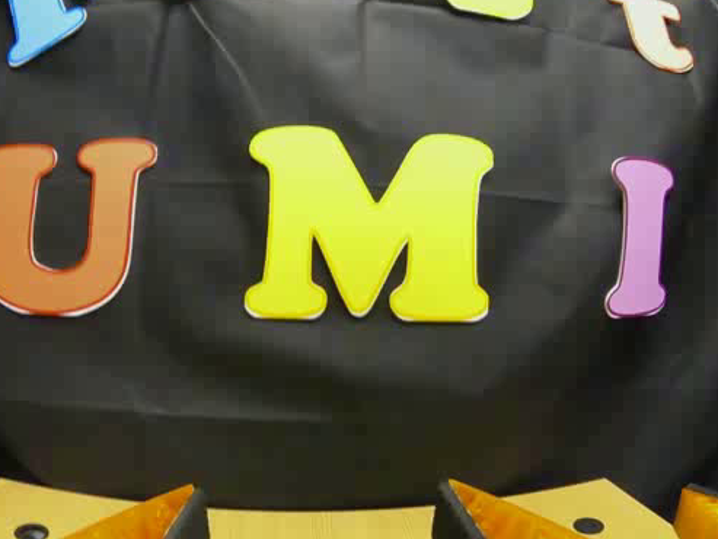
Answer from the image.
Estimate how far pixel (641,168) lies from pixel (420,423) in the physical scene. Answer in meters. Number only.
0.619
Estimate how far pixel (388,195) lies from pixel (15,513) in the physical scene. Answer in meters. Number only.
0.760
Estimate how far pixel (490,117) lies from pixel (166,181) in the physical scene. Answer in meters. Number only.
0.491
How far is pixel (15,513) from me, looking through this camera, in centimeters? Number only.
44.7
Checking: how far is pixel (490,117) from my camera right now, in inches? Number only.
26.4
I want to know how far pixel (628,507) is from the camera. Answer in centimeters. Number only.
56.7
